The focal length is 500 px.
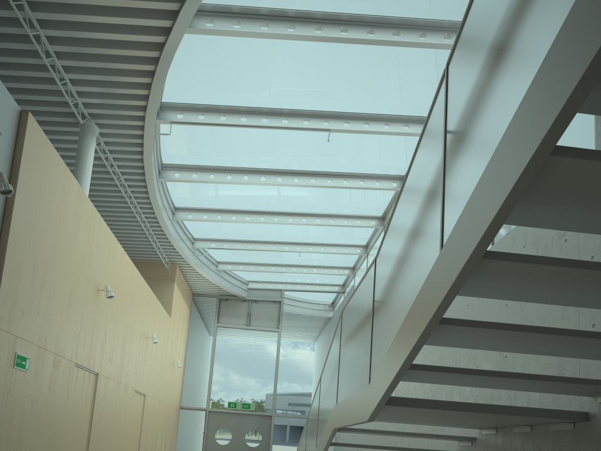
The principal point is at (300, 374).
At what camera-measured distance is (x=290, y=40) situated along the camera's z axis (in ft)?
19.4

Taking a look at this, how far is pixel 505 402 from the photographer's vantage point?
478 cm

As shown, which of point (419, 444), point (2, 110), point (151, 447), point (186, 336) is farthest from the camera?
point (186, 336)

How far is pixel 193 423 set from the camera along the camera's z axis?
1492cm

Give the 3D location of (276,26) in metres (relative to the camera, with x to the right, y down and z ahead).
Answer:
(-0.26, -3.87, 5.55)

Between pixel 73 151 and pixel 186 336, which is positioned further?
pixel 186 336

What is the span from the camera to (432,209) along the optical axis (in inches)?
99.1

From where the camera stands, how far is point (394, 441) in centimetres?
851

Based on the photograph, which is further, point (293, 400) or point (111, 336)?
point (293, 400)

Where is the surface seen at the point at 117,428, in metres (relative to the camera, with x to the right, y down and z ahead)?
(-3.10, 0.91, 8.44)

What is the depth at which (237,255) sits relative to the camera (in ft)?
43.7

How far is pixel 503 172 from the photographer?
1712 mm

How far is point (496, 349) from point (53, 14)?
5340mm

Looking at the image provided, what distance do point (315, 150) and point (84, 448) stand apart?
589cm

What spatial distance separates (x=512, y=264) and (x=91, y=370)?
6223 millimetres

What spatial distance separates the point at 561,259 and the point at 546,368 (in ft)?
7.56

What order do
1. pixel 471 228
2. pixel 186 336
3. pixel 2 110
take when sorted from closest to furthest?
pixel 471 228
pixel 2 110
pixel 186 336

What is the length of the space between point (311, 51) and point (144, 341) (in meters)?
5.89

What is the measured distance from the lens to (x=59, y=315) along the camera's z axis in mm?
5711

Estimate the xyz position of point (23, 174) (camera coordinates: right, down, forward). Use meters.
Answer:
(-2.58, -1.87, 4.65)

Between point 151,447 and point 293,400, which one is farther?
point 293,400

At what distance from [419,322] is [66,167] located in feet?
16.0

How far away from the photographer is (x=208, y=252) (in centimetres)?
1309
